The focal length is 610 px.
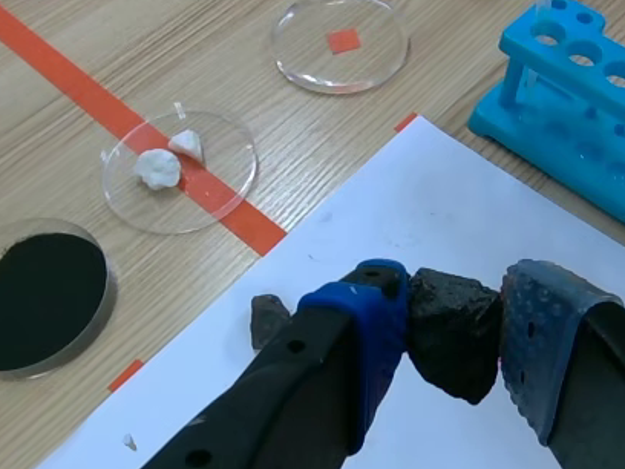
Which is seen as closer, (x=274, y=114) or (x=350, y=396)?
(x=350, y=396)

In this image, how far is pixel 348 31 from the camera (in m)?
0.427

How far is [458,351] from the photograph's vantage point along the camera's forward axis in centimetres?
13.7

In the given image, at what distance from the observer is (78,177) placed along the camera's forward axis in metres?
0.381

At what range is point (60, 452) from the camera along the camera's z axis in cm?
29.1

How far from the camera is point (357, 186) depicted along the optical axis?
35.6cm

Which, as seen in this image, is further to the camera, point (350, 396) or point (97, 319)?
point (97, 319)

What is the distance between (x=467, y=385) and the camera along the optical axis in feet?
0.458

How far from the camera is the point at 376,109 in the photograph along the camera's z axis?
0.387 m

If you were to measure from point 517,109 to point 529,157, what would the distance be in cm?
3.2

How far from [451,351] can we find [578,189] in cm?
23.6

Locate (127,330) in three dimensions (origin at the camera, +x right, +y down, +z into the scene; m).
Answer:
(-0.095, 0.050, 0.323)

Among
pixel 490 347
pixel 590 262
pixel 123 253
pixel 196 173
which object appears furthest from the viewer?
pixel 196 173

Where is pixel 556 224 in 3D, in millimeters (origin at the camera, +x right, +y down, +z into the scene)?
(138, -6, 329)

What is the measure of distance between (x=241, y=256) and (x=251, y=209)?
0.103 feet

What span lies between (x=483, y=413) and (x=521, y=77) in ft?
0.668

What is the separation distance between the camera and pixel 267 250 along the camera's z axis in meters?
0.340
